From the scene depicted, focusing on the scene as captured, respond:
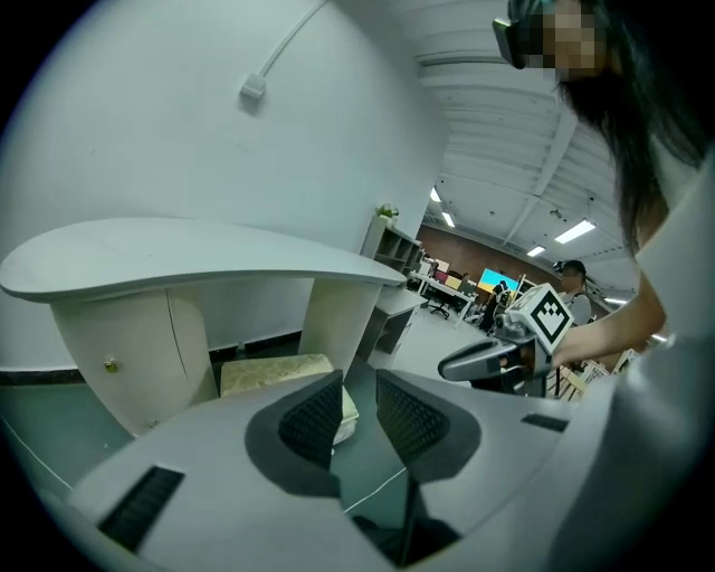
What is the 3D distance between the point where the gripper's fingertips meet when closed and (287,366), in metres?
0.452

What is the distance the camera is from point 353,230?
1.164 meters

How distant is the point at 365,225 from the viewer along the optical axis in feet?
4.037

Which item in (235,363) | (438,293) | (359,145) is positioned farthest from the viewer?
(438,293)

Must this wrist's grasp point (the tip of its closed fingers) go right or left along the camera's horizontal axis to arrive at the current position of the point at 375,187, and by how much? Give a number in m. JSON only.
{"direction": "right", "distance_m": 0.123}

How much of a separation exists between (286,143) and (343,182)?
40.1cm

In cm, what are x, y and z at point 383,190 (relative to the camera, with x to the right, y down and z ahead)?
(20.0, -74.6, 120.1)

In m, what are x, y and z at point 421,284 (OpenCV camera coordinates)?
(1.438, -0.043, 3.667)

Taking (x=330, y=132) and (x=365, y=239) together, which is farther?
(x=365, y=239)

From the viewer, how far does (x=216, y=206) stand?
0.518m

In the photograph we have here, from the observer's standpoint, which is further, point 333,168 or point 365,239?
point 365,239

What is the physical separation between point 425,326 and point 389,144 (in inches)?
100.85

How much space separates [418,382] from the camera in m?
0.080

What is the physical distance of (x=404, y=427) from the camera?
68 mm

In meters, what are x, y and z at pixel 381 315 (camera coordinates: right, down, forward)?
(0.173, 0.217, 1.219)

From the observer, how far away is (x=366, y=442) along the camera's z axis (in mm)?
640

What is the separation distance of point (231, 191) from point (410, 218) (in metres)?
1.596

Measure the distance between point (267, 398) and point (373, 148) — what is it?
1322mm

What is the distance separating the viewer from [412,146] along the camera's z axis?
47.06 inches

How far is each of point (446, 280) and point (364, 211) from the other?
272.8cm

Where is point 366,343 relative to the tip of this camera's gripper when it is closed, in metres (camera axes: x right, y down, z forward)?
(0.067, 0.425, 1.249)

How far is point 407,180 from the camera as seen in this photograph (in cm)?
134.8

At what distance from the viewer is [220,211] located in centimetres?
54.2

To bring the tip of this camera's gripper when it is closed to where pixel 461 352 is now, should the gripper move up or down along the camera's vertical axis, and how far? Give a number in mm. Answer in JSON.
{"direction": "down", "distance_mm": 49}

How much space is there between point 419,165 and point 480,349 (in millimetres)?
1774

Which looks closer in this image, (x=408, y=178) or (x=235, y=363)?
(x=235, y=363)

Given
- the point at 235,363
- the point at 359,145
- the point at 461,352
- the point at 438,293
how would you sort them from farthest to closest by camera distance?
the point at 438,293 > the point at 359,145 > the point at 235,363 > the point at 461,352
